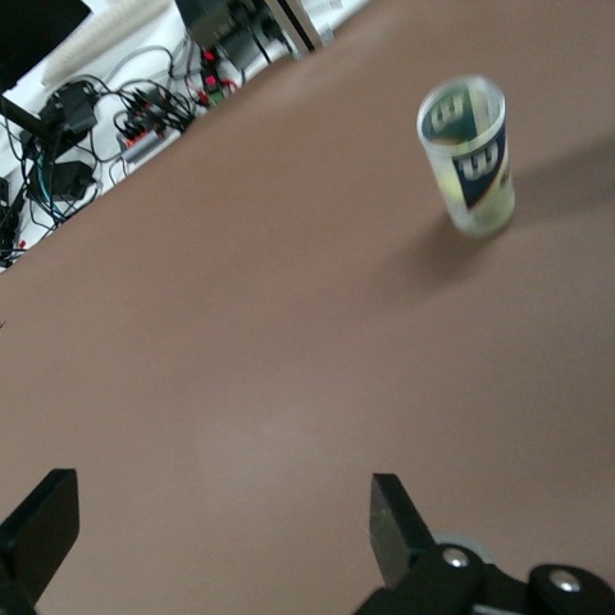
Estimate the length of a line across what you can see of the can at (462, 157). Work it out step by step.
Actual span ≈ 7.6 cm
Opposite edges: (430, 160), (507, 153)
Span in the image = √((507 - 430)² + (160 - 153)²) = 77 px
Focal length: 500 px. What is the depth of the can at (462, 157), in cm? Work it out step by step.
Depth = focal length × actual span / span in the image = 500 × 7.6 / 77 = 49.4 cm
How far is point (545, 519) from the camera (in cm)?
51.6
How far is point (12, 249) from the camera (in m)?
1.190
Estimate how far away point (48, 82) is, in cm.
130.4
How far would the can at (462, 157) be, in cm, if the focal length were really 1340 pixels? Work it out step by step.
Depth = focal length × actual span / span in the image = 1340 × 7.6 / 77 = 132.3 cm
